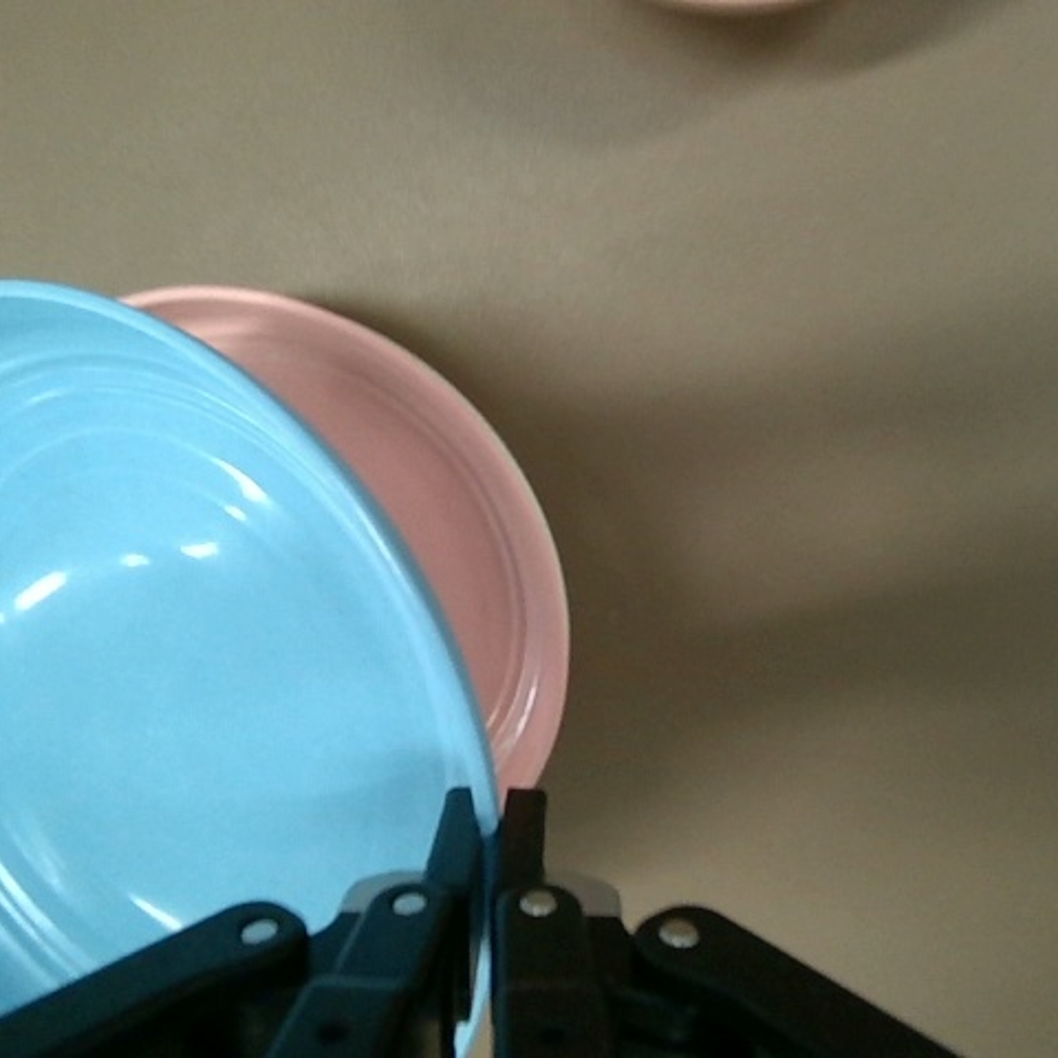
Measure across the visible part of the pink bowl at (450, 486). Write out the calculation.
True size ≈ 14.2 cm
Edge pixels: (253, 292), (563, 693)
Apparent size = √((563 - 253)² + (693 - 292)²) = 507 px
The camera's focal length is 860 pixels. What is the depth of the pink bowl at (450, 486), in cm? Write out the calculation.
Depth = focal length · true size / apparent size = 860 · 14.2 / 507 = 24.1 cm
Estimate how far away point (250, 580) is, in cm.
15.9
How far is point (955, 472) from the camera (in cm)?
24.4
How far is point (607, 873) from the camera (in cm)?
29.3
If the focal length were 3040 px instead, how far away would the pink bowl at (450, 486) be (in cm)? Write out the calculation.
Depth = focal length · true size / apparent size = 3040 · 14.2 / 507 = 85.1 cm
